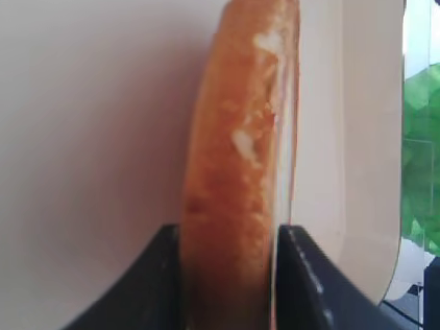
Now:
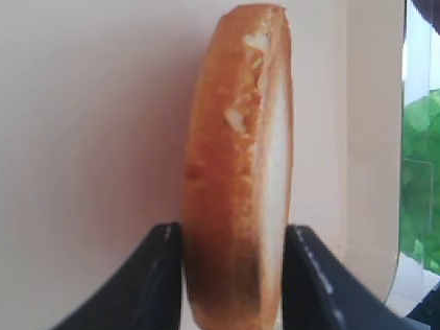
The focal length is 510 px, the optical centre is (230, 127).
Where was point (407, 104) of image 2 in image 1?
[406, 81]
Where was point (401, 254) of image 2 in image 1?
[402, 239]
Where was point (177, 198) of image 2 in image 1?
[170, 198]
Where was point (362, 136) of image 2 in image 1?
[360, 117]
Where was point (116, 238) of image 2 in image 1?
[104, 247]
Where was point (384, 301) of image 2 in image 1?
[387, 288]
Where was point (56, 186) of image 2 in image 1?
[33, 195]
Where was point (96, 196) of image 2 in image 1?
[79, 203]
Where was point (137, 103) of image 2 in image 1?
[121, 95]
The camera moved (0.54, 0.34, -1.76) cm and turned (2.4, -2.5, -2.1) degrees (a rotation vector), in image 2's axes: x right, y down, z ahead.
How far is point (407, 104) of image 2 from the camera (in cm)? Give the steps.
Match in image 1: (406, 81)
Lens distortion: small
Without the rotation = (406, 81) rotated by (-2.4, 2.5, 2.1) degrees = (432, 109)
Shift in x = 432 − 407 = 25 px
Pixels from centre = 432 − 230 = 202 px
Depth = (focal length × move right − pixels from centre × move ahead) / shift = (510 × 0.54 − 202 × (-1.76)) / 25 = (275.4 − (-355.52)) / 25 = 630.92 / 25 = 25.2 cm
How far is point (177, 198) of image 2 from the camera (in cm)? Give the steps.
Match in image 1: (170, 198)
Lens distortion: small
Without the rotation = (170, 198) rotated by (-2.4, 2.5, 2.1) degrees = (189, 218)
Shift in y = 218 − 198 = 20 px
Pixels from centre = 218 − 127 = 91 px
Depth = (focal length × move down − pixels from centre × move ahead) / shift = (510 × 0.34 − 91 × (-1.76)) / 20 = (173.4 − (-160.16)) / 20 = 333.56 / 20 = 16.7 cm
